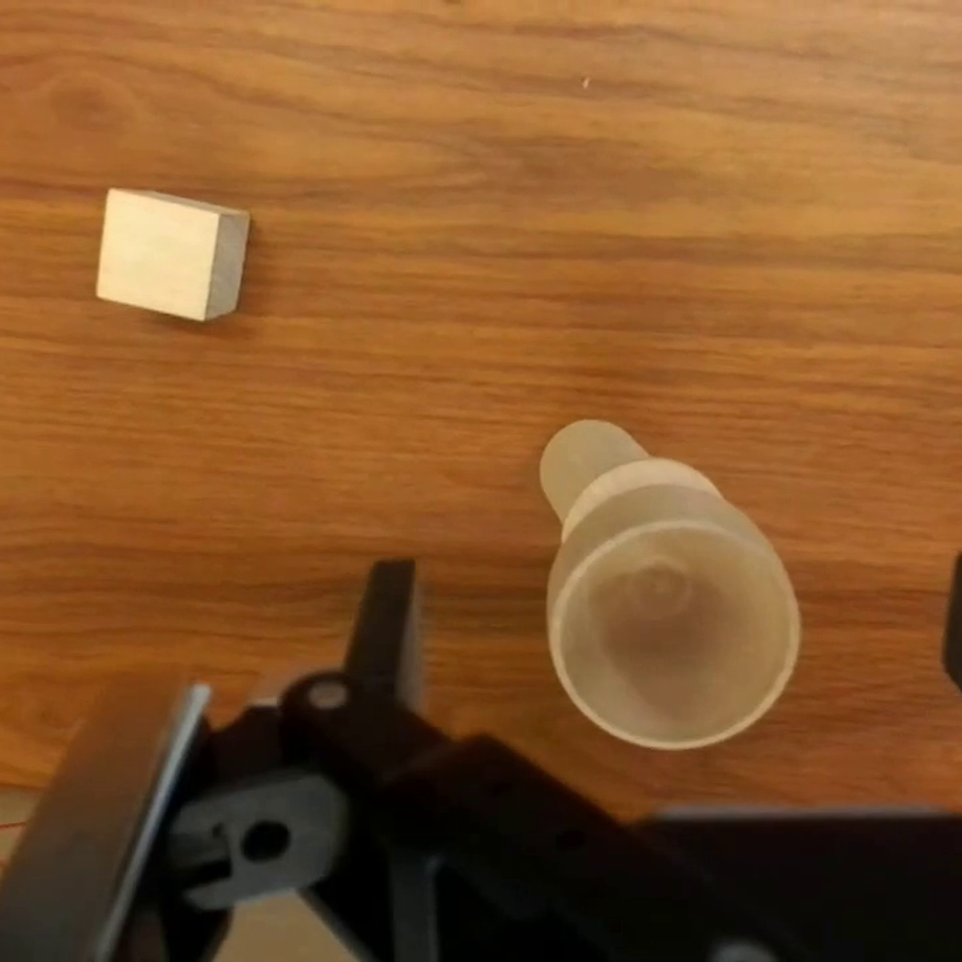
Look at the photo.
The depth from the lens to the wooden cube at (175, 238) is 26.3 centimeters.
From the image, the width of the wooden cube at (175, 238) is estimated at 3.7 centimeters.
